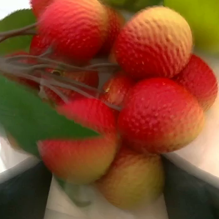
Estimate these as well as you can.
Q: Is the spot at (204,92) nearer to the camera than the spot at (209,208), or the other way round?
A: The spot at (209,208)
Q: For this image, determine the depth of the spot at (86,32). A rough figure will do.
A: 118 millimetres
Q: what is distance of the spot at (164,22) to the camera
A rough figure will do.
A: 109 millimetres
Q: distance the spot at (209,208) and the spot at (204,92)
A rough figure will do.
A: 62 millimetres
Q: Range to the spot at (131,43)? A rough figure will do.
A: 112 millimetres
